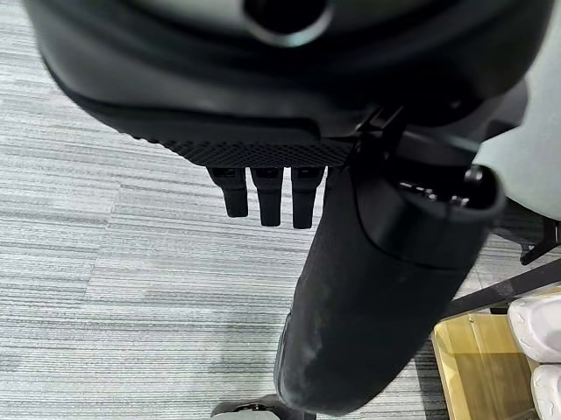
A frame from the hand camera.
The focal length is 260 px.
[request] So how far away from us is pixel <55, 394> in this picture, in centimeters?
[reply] 42.4 centimeters
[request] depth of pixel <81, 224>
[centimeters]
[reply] 53.8 centimeters
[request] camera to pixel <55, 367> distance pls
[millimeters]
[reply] 439 millimeters
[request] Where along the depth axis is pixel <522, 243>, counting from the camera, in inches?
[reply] 28.6 inches
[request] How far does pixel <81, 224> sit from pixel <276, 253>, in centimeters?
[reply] 39.6 centimeters
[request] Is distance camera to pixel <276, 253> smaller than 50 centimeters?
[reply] nope
